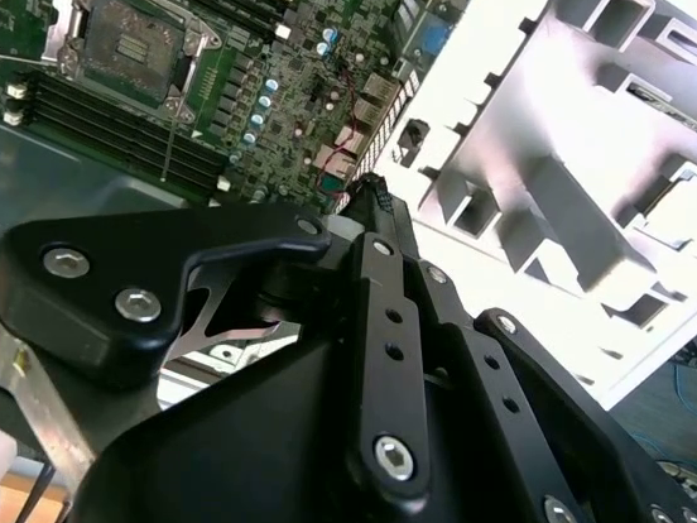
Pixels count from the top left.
Q: What depth would a depth sensor at the camera report for the point at x=533, y=116? Answer in millimetres. A rough figure will do.
A: 353
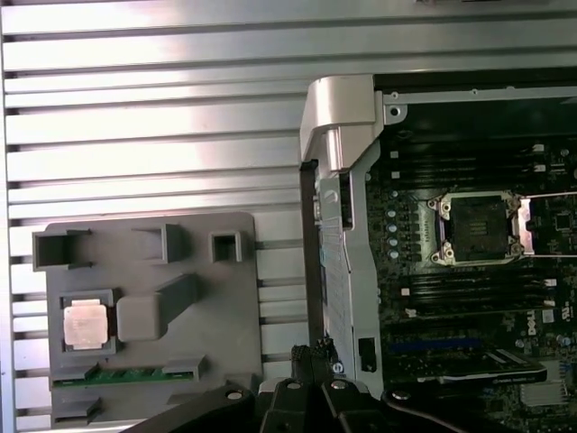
Q: What depth would a depth sensor at the camera report for the point at x=417, y=355? Answer in millimetres. A rough figure will do.
A: 332
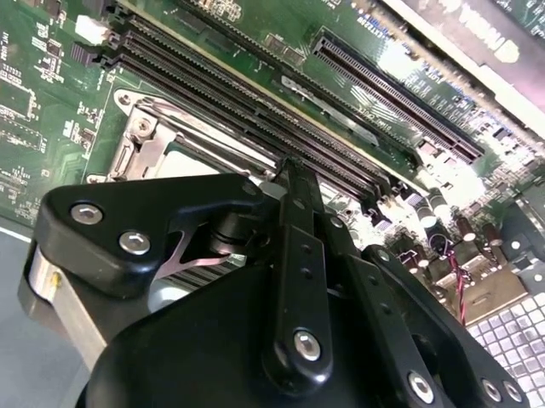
Q: What depth would a depth sensor at the camera report for the point at x=499, y=103? Answer in millimetres. A rough figure will do.
A: 76
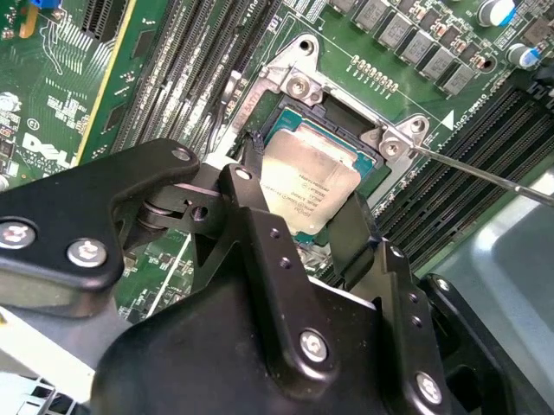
Q: What depth would a depth sensor at the camera report for the point at x=337, y=175? Answer in millimetres. A rough figure will do.
A: 148
